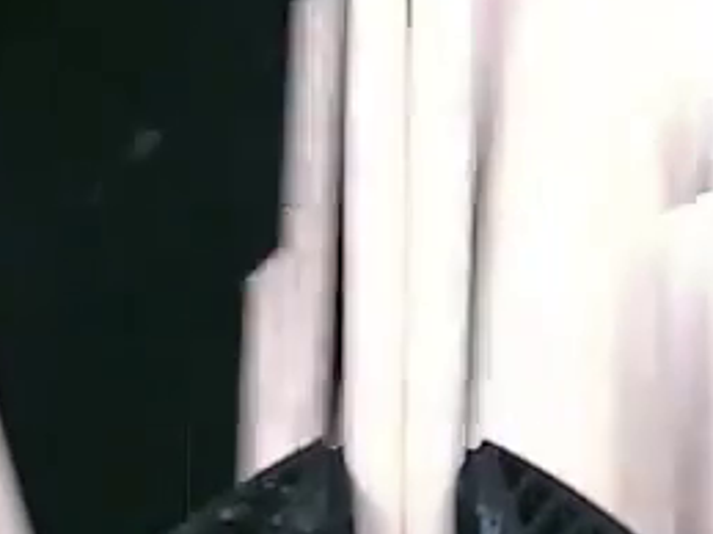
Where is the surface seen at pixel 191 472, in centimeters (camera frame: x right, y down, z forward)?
(-2.7, 3.4, 20.9)

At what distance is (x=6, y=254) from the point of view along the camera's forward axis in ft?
0.685

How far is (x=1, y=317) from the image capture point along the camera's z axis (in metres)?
0.208

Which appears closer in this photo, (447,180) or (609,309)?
(447,180)

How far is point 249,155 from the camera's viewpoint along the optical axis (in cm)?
21.3

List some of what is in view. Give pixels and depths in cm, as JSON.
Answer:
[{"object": "chopstick", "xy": [433, 89], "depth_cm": 13.5}]

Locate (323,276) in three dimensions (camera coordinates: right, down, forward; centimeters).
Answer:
(-0.6, 0.2, 21.3)

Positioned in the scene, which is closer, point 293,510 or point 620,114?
point 293,510

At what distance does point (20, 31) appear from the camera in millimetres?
211

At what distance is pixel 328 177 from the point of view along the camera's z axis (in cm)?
21.3

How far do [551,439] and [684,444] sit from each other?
2.4 centimetres

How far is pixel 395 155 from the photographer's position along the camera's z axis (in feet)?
0.444

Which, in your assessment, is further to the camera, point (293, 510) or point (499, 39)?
point (499, 39)

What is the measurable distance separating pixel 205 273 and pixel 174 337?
0.038 feet

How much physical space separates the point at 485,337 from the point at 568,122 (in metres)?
0.040

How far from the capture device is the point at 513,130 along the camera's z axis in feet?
0.708

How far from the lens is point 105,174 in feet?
0.691

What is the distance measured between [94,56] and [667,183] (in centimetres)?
9.9
